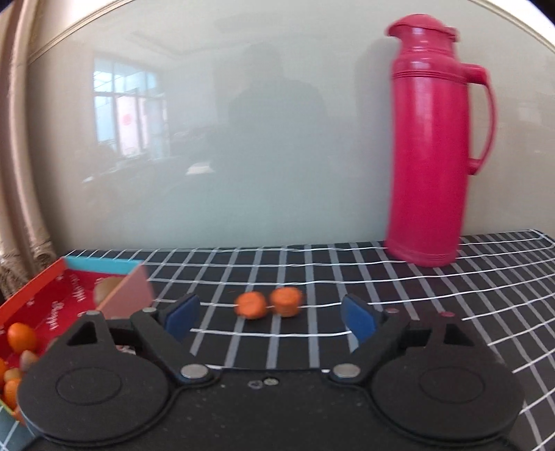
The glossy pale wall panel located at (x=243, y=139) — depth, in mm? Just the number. 415
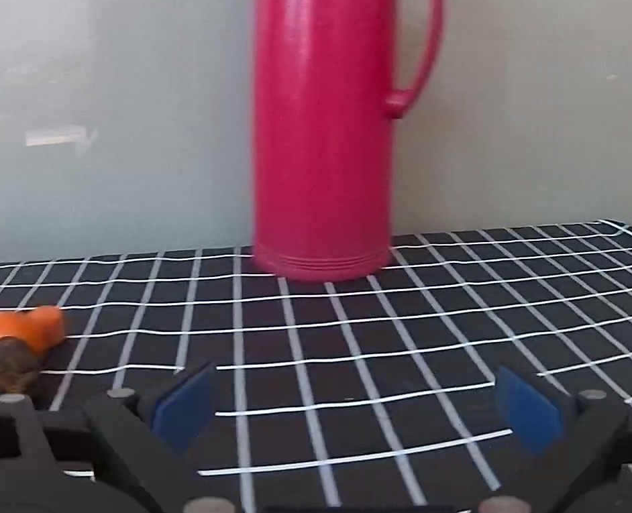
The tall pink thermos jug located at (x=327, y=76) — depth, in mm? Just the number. 388
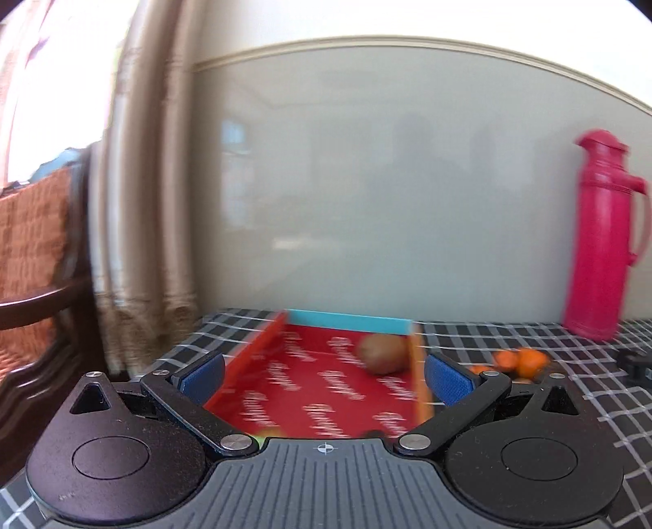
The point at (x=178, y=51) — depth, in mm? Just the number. 436
